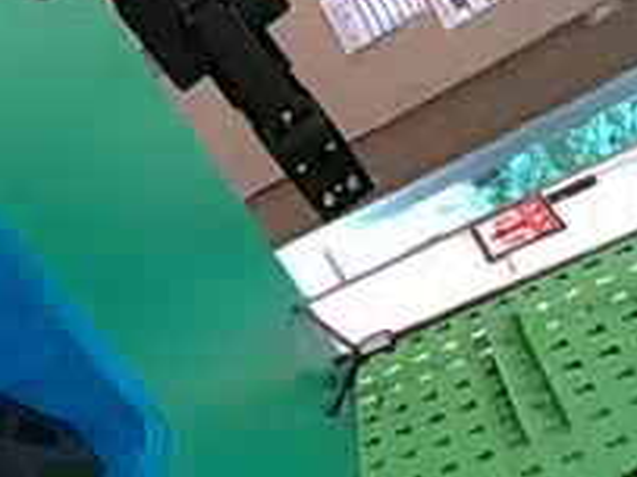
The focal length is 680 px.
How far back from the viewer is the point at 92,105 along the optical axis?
847 millimetres

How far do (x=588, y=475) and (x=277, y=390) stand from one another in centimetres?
37.2

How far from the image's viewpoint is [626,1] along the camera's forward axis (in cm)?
231.6

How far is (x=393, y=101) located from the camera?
2476 mm

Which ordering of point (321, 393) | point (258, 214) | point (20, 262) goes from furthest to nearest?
point (258, 214)
point (321, 393)
point (20, 262)

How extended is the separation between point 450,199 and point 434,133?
1044 mm

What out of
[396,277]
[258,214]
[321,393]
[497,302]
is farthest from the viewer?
[258,214]

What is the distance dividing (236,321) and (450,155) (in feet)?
5.968

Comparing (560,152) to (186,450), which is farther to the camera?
(560,152)

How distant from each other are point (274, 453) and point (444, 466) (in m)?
0.263

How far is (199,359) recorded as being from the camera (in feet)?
2.394

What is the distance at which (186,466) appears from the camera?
23.18 inches

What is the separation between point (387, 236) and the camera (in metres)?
3.613

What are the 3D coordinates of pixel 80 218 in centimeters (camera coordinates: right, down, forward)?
(-23.7, -2.0, 64.7)

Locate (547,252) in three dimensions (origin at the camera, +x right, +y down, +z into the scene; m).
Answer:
(0.432, 0.029, 1.386)

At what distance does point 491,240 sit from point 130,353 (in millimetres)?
1077

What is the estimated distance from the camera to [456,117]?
8.233ft

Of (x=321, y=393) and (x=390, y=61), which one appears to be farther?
(x=390, y=61)

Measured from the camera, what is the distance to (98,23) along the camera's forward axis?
1.063 metres

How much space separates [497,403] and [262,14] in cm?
80.6

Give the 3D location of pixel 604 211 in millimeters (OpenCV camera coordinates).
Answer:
(540, -49, 1405)

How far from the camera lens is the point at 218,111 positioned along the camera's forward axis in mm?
2479

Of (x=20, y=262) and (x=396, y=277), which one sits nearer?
(x=20, y=262)
